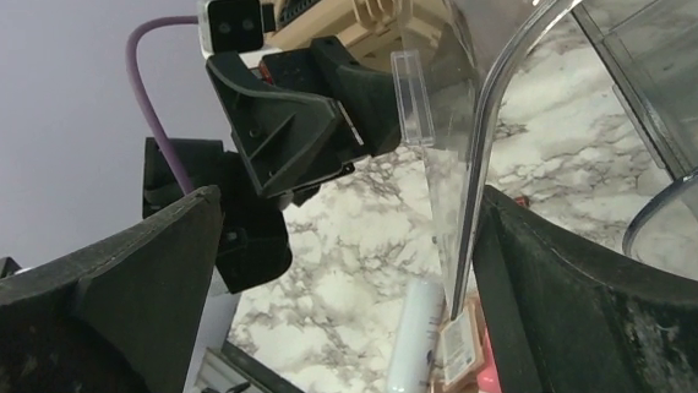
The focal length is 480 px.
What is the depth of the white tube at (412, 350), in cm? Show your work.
True size ≈ 4.2 cm
Endpoints: (394, 347), (432, 355)
Apparent size = √((432 - 394)² + (355 - 347)²) = 39 px
Depth = focal length × true size / apparent size = 480 × 4.2 / 39 = 51.7 cm
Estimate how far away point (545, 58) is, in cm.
58.0
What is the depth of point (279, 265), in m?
0.421
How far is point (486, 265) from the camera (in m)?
0.124
